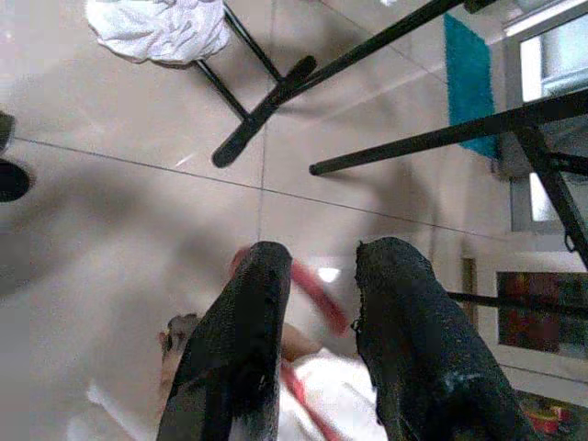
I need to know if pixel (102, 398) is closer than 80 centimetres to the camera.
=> Yes.
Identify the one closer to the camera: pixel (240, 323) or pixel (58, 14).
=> pixel (240, 323)
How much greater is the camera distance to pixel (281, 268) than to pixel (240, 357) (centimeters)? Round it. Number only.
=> 3
